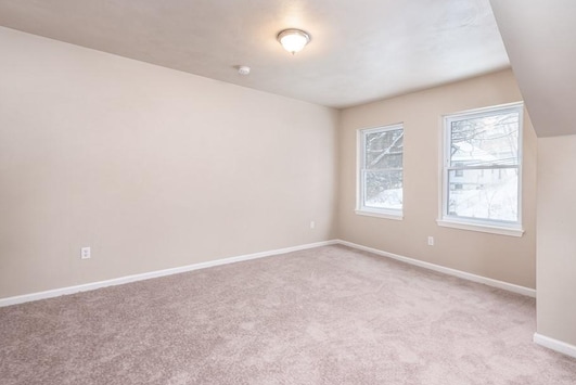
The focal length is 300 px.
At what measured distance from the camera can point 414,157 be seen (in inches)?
164

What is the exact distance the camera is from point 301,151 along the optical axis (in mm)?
4905

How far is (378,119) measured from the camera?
468 centimetres

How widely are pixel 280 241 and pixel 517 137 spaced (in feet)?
10.9

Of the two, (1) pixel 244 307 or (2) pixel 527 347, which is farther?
(1) pixel 244 307

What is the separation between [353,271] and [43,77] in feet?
12.8

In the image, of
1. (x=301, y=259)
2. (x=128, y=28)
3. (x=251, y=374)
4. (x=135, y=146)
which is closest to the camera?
(x=251, y=374)

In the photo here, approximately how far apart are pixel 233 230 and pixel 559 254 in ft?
11.2

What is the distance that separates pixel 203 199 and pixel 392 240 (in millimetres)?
2821

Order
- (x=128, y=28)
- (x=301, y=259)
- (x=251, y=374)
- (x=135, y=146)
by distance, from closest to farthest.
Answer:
1. (x=251, y=374)
2. (x=128, y=28)
3. (x=135, y=146)
4. (x=301, y=259)

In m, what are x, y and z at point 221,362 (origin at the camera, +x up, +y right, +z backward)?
(-1.09, -0.42, -1.95)

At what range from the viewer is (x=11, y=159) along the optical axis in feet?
9.04

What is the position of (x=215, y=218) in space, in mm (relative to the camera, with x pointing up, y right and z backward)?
(-346, -964, -4025)

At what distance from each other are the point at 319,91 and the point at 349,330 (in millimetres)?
3196

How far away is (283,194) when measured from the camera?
4714 mm

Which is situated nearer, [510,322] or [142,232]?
[510,322]

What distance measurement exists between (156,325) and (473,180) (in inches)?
148

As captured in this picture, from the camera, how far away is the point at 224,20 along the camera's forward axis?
7.91 ft

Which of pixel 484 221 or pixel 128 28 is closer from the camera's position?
pixel 128 28

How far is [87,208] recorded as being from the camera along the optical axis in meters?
3.13

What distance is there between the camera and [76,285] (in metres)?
3.09

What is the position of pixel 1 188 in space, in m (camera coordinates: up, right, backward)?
(0.04, -2.56, -2.73)

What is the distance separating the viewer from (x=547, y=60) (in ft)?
5.41
